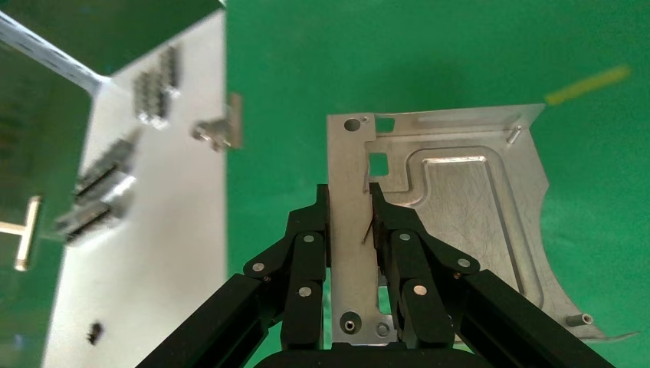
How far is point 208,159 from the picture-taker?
1.810 ft

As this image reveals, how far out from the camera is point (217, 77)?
0.62 metres

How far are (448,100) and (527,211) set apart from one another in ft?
0.48

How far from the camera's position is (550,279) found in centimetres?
15.6

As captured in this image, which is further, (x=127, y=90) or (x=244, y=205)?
(x=127, y=90)

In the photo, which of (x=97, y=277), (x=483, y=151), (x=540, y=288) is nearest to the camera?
(x=540, y=288)

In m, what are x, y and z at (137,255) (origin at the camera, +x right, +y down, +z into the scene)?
(-0.308, 0.110, 0.542)

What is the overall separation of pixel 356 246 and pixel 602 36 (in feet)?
0.89

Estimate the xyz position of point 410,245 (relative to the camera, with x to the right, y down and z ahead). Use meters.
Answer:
(0.029, 0.020, 0.114)

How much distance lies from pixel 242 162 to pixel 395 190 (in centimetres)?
21.8

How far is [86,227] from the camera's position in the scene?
60.1 cm

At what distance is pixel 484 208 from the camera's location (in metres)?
0.18

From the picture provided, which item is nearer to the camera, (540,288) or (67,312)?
(540,288)

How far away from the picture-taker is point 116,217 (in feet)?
1.93

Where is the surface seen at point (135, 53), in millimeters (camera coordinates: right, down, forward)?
(-433, -307, 751)

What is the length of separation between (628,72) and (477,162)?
0.527 feet

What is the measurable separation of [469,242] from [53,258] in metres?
0.78

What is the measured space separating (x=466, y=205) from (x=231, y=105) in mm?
307

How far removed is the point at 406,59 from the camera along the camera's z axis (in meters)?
0.32

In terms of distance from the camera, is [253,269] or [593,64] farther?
[593,64]

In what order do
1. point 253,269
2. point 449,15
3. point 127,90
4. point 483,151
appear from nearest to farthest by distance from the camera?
1. point 253,269
2. point 483,151
3. point 449,15
4. point 127,90

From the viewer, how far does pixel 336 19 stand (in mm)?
377

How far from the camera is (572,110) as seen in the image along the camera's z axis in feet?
0.81
